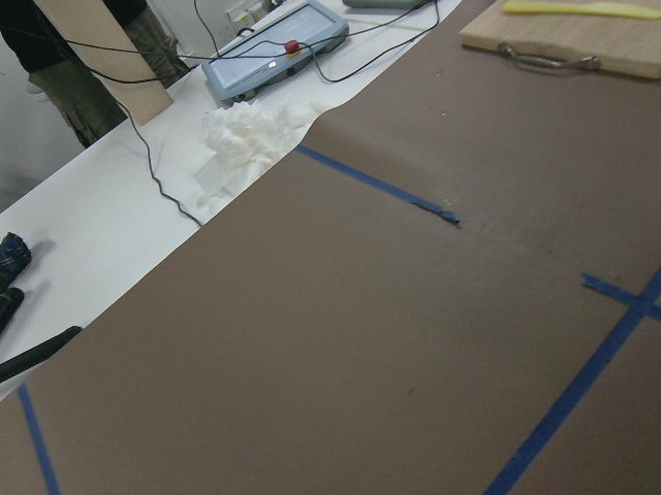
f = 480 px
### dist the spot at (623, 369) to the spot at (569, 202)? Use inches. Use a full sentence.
The distance separating the spot at (623, 369) and the spot at (569, 202) is roughly 5.8 inches.

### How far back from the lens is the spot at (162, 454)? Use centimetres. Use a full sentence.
From the lens, the spot at (162, 454) is about 38.2 centimetres away.

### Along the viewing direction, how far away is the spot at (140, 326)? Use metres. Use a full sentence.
In this image, the depth of the spot at (140, 326) is roughly 0.485 metres.

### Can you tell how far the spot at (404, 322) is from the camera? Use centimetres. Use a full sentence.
The depth of the spot at (404, 322) is 37.6 centimetres.

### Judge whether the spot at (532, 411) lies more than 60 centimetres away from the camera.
No.

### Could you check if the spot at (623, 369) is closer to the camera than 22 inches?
Yes.

